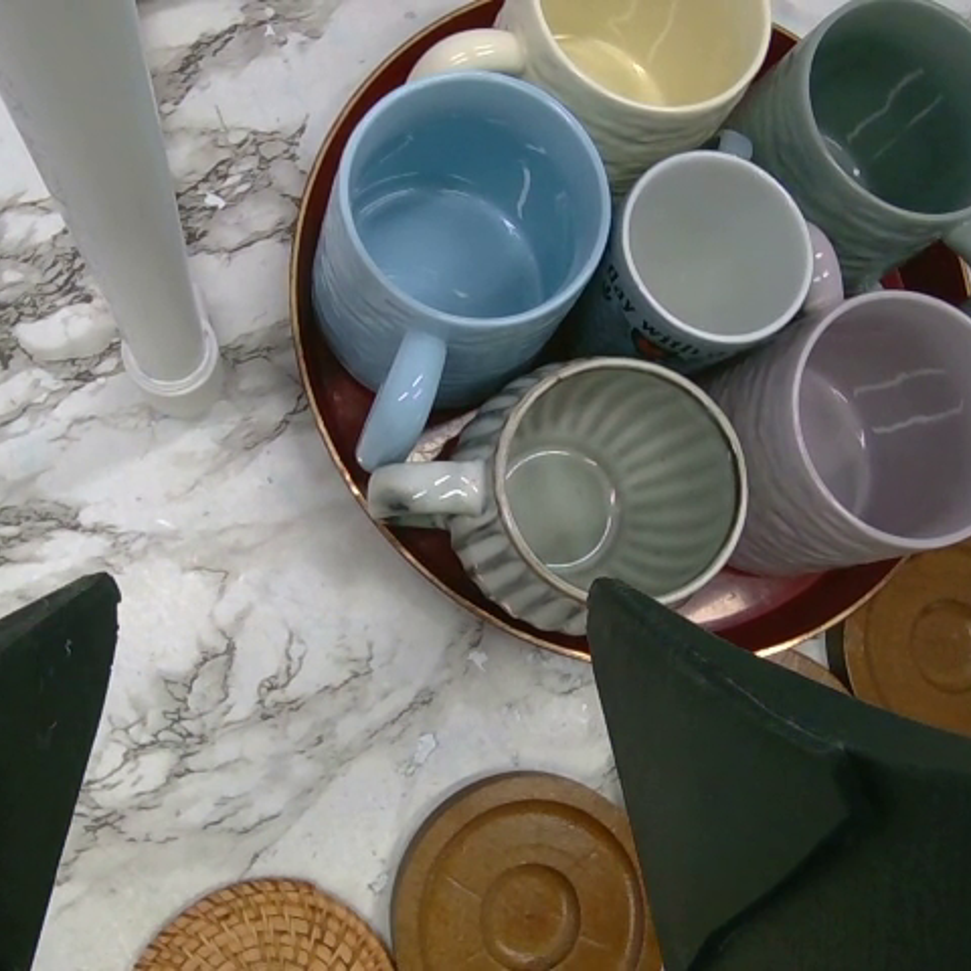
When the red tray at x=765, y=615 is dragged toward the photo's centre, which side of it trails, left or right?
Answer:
right
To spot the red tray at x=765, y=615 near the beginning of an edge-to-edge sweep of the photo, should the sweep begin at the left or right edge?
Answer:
right
